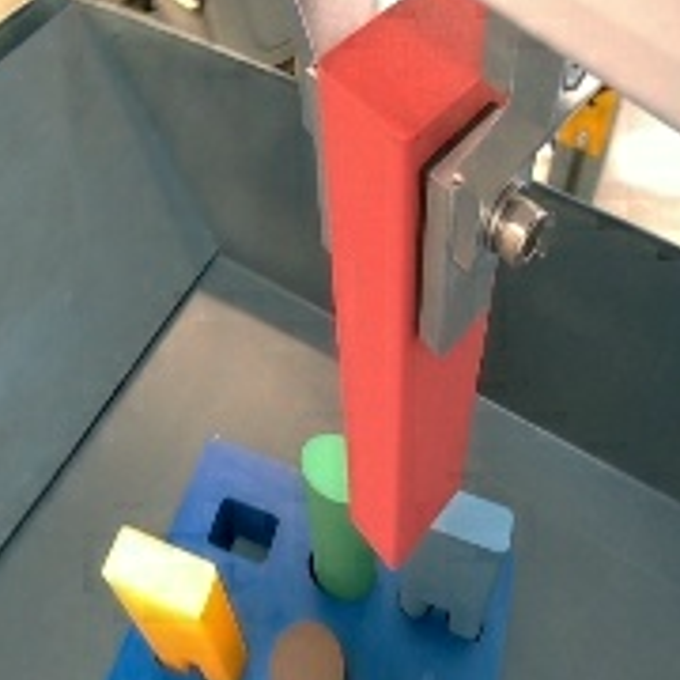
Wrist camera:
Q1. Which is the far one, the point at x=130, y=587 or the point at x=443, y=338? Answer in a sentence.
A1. As for the point at x=130, y=587 and the point at x=443, y=338, the farther away is the point at x=130, y=587.

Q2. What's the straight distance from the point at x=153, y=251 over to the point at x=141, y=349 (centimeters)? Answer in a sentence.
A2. In the real scene, the point at x=153, y=251 and the point at x=141, y=349 are separated by 7 cm, point to point.

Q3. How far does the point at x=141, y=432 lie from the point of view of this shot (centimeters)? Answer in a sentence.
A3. The point at x=141, y=432 appears at a camera distance of 50 cm.

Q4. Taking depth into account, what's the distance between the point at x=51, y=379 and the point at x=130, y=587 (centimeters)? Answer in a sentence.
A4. The 3D distance between the point at x=51, y=379 and the point at x=130, y=587 comes to 25 cm.

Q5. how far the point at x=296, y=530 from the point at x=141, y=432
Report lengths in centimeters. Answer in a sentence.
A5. The direct distance between the point at x=296, y=530 and the point at x=141, y=432 works out to 17 cm.

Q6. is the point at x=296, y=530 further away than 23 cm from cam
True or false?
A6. True.

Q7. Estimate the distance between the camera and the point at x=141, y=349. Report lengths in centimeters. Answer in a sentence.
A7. The point at x=141, y=349 is at a depth of 53 cm.

